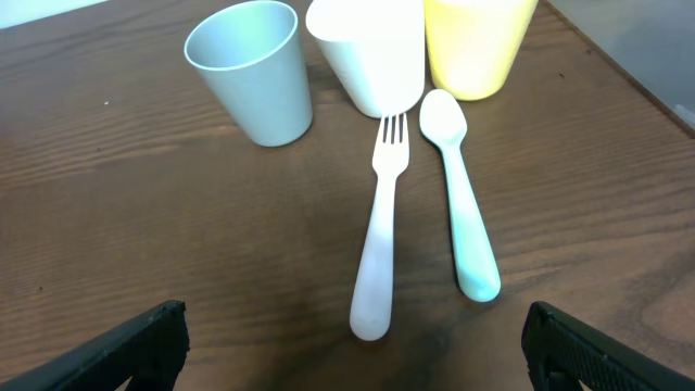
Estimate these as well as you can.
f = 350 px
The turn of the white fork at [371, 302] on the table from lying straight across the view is 79 deg.
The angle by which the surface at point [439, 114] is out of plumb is 86 deg.
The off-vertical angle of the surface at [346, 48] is 13 deg.
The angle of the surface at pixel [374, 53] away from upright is 8 deg.
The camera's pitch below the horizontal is 54 deg.
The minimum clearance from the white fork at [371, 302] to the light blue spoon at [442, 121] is 10 mm.
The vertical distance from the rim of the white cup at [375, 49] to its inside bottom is 70 mm.
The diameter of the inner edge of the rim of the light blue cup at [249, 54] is 70 mm.
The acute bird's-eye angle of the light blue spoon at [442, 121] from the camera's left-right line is 87 deg.
